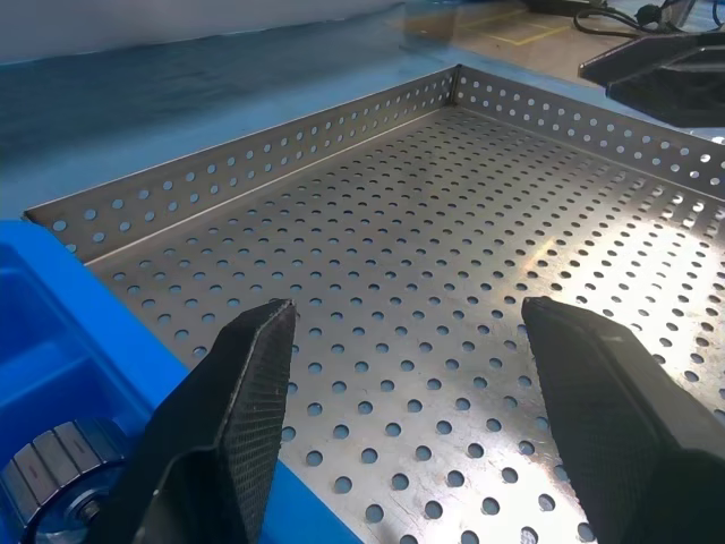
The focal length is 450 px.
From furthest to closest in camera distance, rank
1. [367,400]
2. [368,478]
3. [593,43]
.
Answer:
[593,43]
[367,400]
[368,478]

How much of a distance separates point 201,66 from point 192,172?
29.4 cm

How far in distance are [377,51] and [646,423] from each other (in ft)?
1.985

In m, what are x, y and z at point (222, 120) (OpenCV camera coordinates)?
(-0.123, -0.138, 0.387)

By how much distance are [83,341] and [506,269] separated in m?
0.211

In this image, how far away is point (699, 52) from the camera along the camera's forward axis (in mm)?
169

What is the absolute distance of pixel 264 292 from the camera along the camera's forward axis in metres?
0.232

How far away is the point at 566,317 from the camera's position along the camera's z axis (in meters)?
0.086

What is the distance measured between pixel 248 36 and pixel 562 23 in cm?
56.8

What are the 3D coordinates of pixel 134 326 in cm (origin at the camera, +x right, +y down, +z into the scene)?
(-7.0, 1.5, 13.4)

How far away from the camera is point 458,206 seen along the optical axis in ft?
0.998

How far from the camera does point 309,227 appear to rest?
27.9 centimetres

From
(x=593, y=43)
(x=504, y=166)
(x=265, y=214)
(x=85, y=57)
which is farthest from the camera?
(x=593, y=43)

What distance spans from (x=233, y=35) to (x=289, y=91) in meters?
0.226

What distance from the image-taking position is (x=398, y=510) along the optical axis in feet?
0.503

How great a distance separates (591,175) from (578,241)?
103 millimetres

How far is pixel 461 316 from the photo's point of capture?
230 millimetres

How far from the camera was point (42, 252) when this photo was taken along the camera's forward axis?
0.158 metres

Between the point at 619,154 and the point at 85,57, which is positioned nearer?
the point at 619,154

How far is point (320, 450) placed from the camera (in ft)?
0.550

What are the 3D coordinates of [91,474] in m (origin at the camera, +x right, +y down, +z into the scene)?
(-0.075, 0.054, 0.120)

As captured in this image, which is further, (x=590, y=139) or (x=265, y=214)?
(x=590, y=139)
